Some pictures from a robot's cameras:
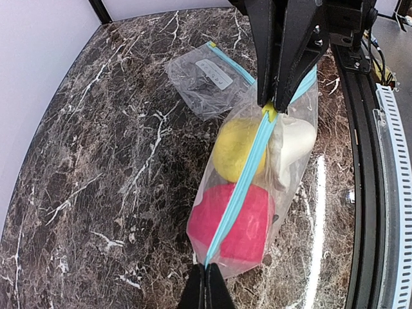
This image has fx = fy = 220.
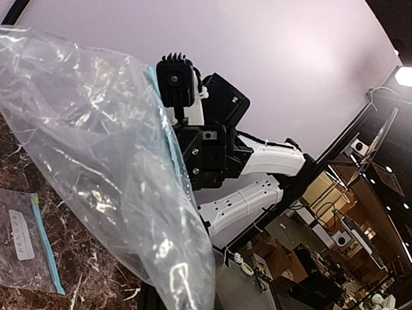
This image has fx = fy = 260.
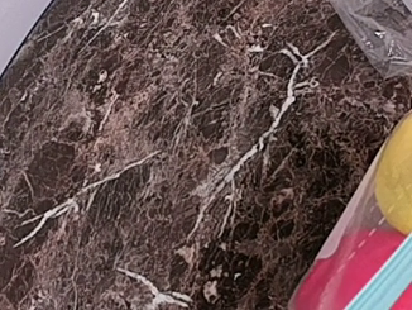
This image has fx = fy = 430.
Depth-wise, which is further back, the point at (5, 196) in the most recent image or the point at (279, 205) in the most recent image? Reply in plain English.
The point at (5, 196) in the most recent image, by depth.

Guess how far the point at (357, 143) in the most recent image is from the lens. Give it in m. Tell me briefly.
Its depth is about 0.324 m.

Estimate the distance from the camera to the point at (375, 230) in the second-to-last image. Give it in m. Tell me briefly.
Roughly 4.761 m.

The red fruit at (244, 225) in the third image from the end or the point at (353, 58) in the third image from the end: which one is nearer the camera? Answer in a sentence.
The red fruit at (244, 225) in the third image from the end is nearer the lens.

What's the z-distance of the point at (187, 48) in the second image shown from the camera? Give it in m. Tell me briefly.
It's roughly 0.629 m from the lens.

